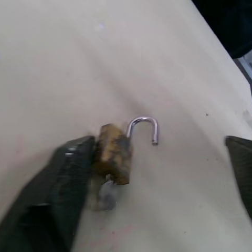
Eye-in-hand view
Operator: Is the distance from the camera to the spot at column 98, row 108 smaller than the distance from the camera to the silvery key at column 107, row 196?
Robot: No.
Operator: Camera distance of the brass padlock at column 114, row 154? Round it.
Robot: 0.10 meters.
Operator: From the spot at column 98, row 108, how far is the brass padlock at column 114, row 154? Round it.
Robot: 0.04 meters.
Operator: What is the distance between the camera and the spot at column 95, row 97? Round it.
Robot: 0.12 meters.
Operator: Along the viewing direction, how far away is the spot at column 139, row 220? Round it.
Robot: 0.10 meters.
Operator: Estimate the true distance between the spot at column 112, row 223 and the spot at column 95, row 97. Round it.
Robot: 0.07 meters.
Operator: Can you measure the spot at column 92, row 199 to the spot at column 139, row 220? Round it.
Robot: 0.03 meters.
